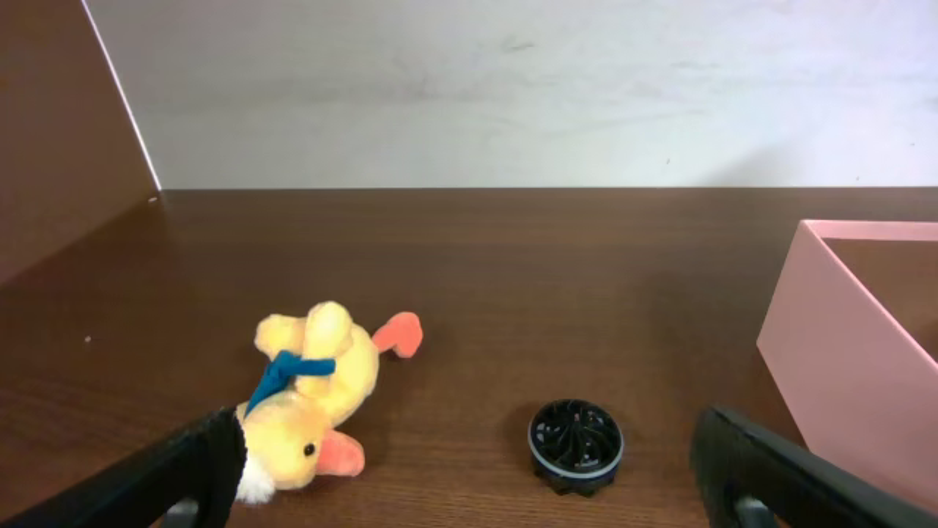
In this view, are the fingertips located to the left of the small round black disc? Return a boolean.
true
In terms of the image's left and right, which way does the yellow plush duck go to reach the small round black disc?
right
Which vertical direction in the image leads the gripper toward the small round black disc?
down
